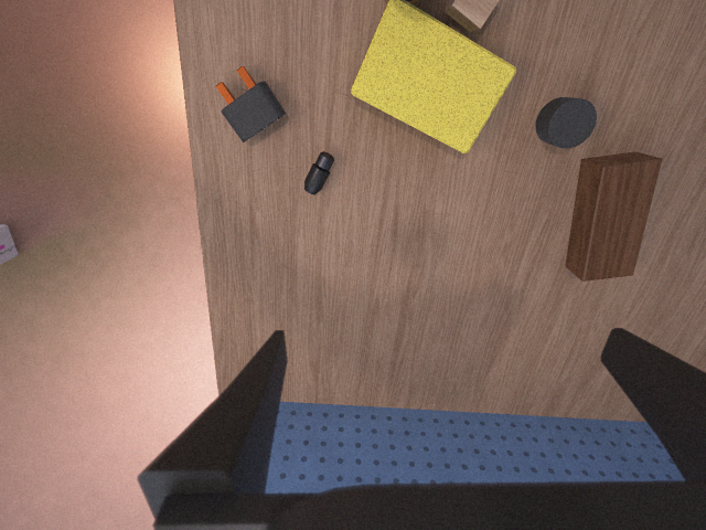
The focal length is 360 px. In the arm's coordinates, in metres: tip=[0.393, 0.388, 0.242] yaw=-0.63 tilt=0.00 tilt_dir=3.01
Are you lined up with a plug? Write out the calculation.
Plug: at (319, 173)
Where the gripper would land: (384, 172)
Gap right in the image ≈ -0.060 m
Gap up in the image ≈ 0.004 m
Image right, in the arm's axes = (cos(yaw), sin(yaw)) = (cos(-0.63), sin(-0.63)) = (0.808, -0.589)
Image up, in the arm's axes = (-sin(yaw), cos(yaw)) = (0.589, 0.808)
Move = gap right × image right + gap up × image up = -0.060 × (0.808, -0.589) + 0.004 × (0.589, 0.808) = (-0.046, 0.039) m
Target = tip + move = (0.393, 0.388) + (-0.046, 0.039) = (0.347, 0.427) m
Length of the move = √((-0.046)² + 0.039²) = 0.060 m
Lined up (within 0.02 m)? 0.060 ≥ 0.02, so no
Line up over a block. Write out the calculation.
Block: at (470, 12)
Where the gripper would land: (384, 172)
Gap right in the image ≈ 0.055 m
Gap up in the image ≈ 0.121 m
Image right, in the arm's axes = (cos(yaw), sin(yaw)) = (cos(-0.63), sin(-0.63)) = (0.808, -0.589)
Image up, in the arm's axes = (-sin(yaw), cos(yaw)) = (0.589, 0.808)
Move = gap right × image right + gap up × image up = 0.055 × (0.808, -0.589) + 0.121 × (0.589, 0.808) = (0.116, 0.065) m
Target = tip + move = (0.393, 0.388) + (0.116, 0.065) = (0.509, 0.453) m
Length of the move = √(0.116² + 0.065²) = 0.133 m
Lined up already (within 0.02 m)? 0.133 ≥ 0.02, so no
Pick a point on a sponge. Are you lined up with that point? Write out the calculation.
Sponge: at (430, 76)
Where the gripper would land: (384, 172)
Gap right in the image ≈ 0.030 m
Gap up in the image ≈ 0.080 m
Image right, in the arm's axes = (cos(yaw), sin(yaw)) = (cos(-0.63), sin(-0.63)) = (0.808, -0.589)
Image up, in the arm's axes = (-sin(yaw), cos(yaw)) = (0.589, 0.808)
Move = gap right × image right + gap up × image up = 0.030 × (0.808, -0.589) + 0.080 × (0.589, 0.808) = (0.071, 0.047) m
Target = tip + move = (0.393, 0.388) + (0.071, 0.047) = (0.464, 0.435) m
Length of the move = √(0.071² + 0.047²) = 0.085 m
Lined up (within 0.02 m)? 0.085 ≥ 0.02, so no
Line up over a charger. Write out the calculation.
Charger: at (250, 107)
Where the gripper would land: (384, 172)
Gap right in the image ≈ -0.113 m
Gap up in the image ≈ 0.058 m
Image right, in the arm's axes = (cos(yaw), sin(yaw)) = (cos(-0.63), sin(-0.63)) = (0.808, -0.589)
Image up, in the arm's axes = (-sin(yaw), cos(yaw)) = (0.589, 0.808)
Move = gap right × image right + gap up × image up = -0.113 × (0.808, -0.589) + 0.058 × (0.589, 0.808) = (-0.057, 0.113) m
Target = tip + move = (0.393, 0.388) + (-0.057, 0.113) = (0.336, 0.501) m
Length of the move = √((-0.057)² + 0.113²) = 0.127 m
Lined up already (within 0.02 m)? 0.127 ≥ 0.02, so no
